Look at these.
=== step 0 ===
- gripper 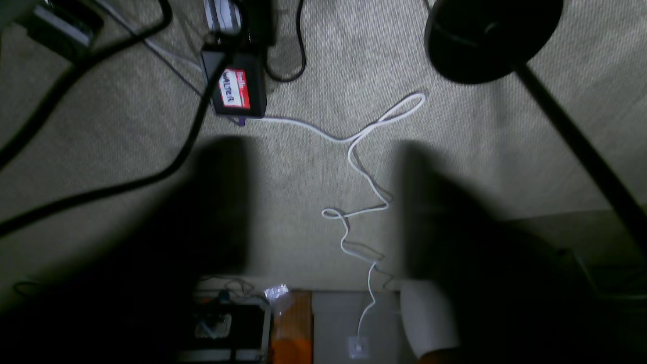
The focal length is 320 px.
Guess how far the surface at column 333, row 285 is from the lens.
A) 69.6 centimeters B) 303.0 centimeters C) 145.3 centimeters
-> C
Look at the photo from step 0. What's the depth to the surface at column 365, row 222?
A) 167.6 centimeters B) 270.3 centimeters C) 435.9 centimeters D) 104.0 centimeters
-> D
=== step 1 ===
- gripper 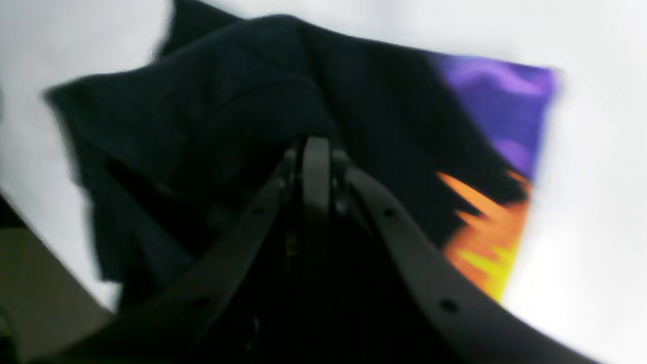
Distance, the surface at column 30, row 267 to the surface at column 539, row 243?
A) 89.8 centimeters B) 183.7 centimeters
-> B
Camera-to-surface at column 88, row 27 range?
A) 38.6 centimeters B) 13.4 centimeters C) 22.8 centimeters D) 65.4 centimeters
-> C
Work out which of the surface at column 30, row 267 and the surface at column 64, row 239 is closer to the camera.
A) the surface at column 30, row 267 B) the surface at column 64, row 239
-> B
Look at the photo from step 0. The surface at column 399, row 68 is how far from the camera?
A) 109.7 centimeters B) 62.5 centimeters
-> B
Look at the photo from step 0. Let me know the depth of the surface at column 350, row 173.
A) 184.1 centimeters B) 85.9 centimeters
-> B
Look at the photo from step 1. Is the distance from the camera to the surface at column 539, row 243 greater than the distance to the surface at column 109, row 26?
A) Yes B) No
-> B
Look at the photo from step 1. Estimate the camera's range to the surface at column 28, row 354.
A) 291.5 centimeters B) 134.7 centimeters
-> B
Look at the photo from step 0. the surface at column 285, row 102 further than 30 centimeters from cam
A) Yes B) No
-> A
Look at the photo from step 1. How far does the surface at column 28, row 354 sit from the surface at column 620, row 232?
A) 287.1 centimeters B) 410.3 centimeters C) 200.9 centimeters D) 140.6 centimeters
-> C
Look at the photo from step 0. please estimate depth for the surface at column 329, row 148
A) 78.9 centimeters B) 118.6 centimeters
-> A
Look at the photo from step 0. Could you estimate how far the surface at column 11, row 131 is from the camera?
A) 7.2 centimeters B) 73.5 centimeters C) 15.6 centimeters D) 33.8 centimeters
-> B
